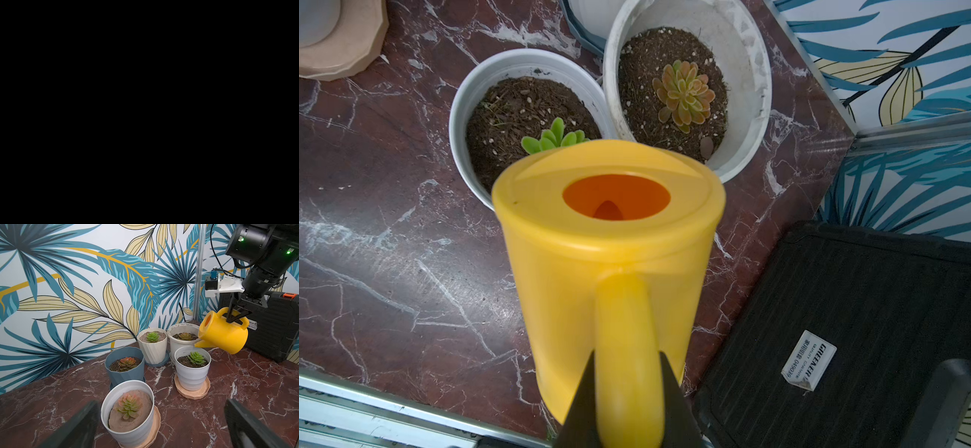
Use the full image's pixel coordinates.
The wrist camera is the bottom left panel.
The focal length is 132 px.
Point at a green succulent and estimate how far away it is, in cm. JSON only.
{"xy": [197, 358], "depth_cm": 48.2}
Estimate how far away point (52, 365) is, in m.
0.595
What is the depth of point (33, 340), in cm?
52.8
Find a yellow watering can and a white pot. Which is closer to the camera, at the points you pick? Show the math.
Yellow watering can: at (224, 337), depth ~ 39.5 cm
White pot: at (192, 376), depth ~ 43.8 cm
Depths: 39.5 < 43.8
Answer: yellow watering can
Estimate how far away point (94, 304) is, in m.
0.623
